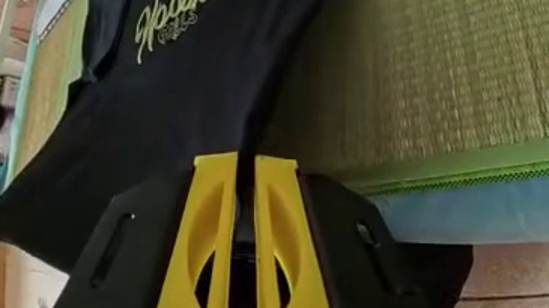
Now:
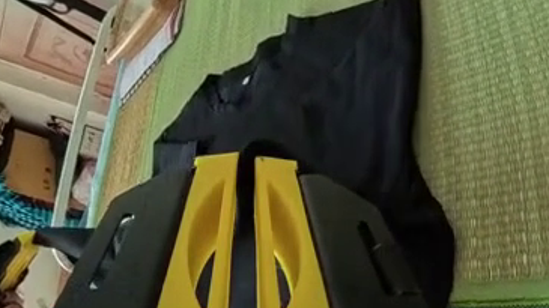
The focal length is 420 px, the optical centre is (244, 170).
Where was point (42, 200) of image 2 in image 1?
out of view
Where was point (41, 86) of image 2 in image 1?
out of view
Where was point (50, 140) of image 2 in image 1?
out of view
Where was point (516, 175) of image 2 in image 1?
[444, 53]
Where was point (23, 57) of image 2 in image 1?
out of view
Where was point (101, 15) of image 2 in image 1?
out of view
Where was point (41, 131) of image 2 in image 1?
out of view
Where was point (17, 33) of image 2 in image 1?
out of view
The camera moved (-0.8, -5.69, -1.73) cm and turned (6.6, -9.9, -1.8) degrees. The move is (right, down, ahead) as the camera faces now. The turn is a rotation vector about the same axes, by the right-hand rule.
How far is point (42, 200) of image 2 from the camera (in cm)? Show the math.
Same point in image 1: out of view, so can't triangulate
Depth by eye: about 277.6 cm
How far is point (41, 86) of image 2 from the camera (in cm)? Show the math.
Same point in image 1: out of view, so can't triangulate
Depth by eye: about 243.8 cm
